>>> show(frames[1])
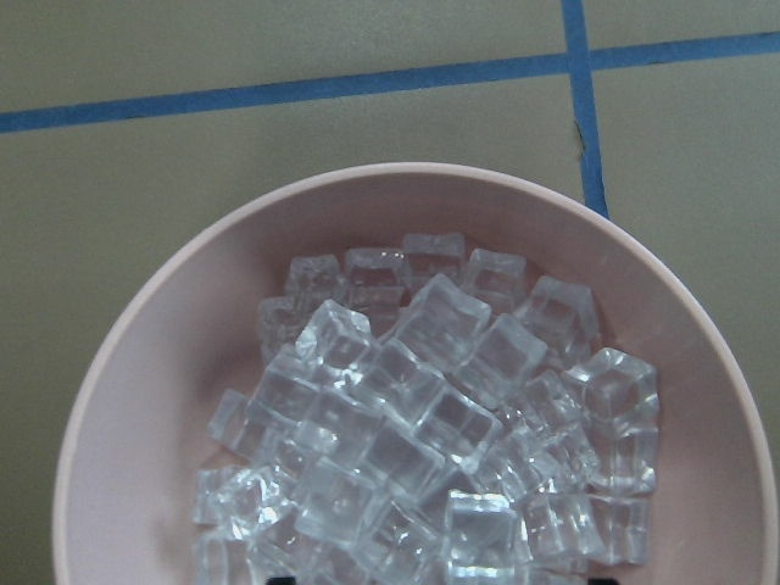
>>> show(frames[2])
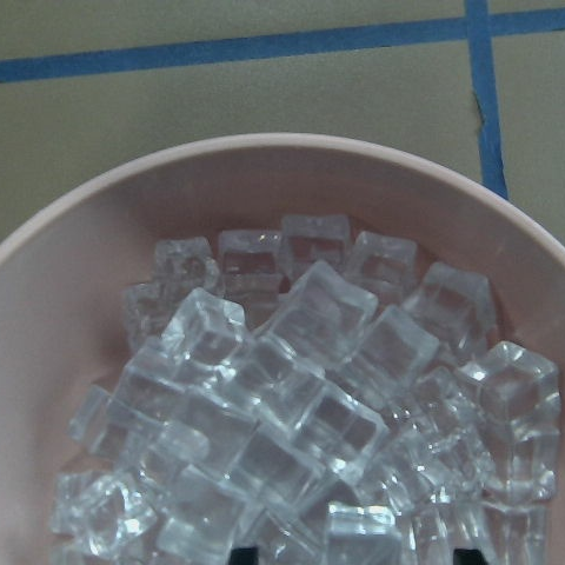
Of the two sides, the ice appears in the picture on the right.
